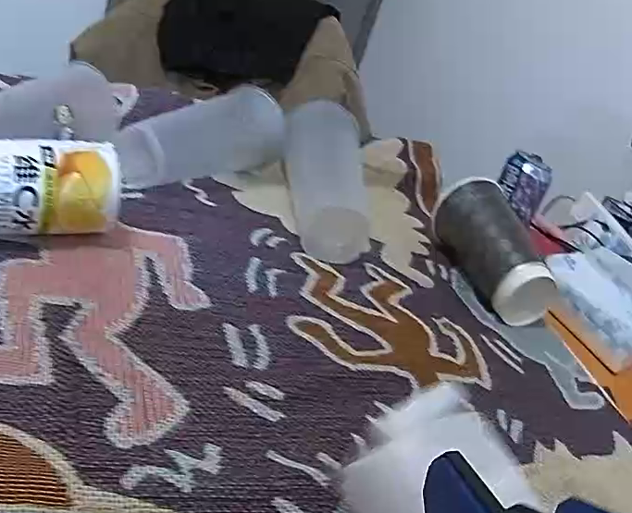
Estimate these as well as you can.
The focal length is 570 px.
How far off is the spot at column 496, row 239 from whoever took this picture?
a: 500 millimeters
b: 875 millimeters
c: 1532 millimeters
a
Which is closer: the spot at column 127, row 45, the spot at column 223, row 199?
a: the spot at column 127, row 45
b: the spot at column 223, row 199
b
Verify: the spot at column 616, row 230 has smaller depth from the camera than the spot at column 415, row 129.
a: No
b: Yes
b
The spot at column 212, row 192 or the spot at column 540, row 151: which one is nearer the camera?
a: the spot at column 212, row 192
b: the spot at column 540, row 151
a
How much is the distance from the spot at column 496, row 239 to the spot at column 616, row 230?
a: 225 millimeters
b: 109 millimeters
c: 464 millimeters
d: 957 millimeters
c
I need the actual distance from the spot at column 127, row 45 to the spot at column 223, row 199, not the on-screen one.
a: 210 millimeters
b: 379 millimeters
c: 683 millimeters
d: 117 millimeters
c
